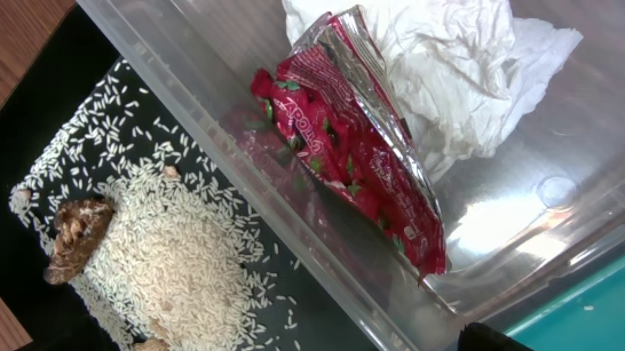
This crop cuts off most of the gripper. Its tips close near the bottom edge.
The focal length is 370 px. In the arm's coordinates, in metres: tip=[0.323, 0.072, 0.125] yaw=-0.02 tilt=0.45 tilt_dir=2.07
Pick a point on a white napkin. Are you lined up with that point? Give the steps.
White napkin: at (476, 58)
Going straight down, the gripper lands at: (331, 249)
Error right in the picture: about 0.066 m
Error up in the picture: about 0.095 m
Picture right, in the arm's axes = (cos(yaw), sin(yaw)) = (cos(-0.02), sin(-0.02)) = (1.000, -0.020)
Picture up, in the arm's axes = (-sin(yaw), cos(yaw)) = (0.020, 1.000)
Move = error right * picture right + error up * picture up = 0.066 * (1.000, -0.020) + 0.095 * (0.020, 1.000) = (0.068, 0.094) m
Goal = tip + move = (0.323, 0.072) + (0.068, 0.094) = (0.391, 0.166) m
Distance to move = sqrt(0.068^2 + 0.094^2) = 0.116 m
Lined up (within 0.02 m)? 0.116 >= 0.02, so no
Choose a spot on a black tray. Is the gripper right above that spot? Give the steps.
Black tray: at (77, 58)
Going straight down, the gripper lands at: (331, 249)
Error right in the picture: about -0.156 m
Error up in the picture: about 0.114 m
Picture right, in the arm's axes = (cos(yaw), sin(yaw)) = (cos(-0.02), sin(-0.02)) = (1.000, -0.020)
Picture up, in the arm's axes = (-sin(yaw), cos(yaw)) = (0.020, 1.000)
Move = error right * picture right + error up * picture up = -0.156 * (1.000, -0.020) + 0.114 * (0.020, 1.000) = (-0.154, 0.117) m
Goal = tip + move = (0.323, 0.072) + (-0.154, 0.117) = (0.169, 0.189) m
Distance to move = sqrt((-0.154)^2 + 0.117^2) = 0.193 m
Lined up (within 0.02 m)? 0.193 >= 0.02, so no
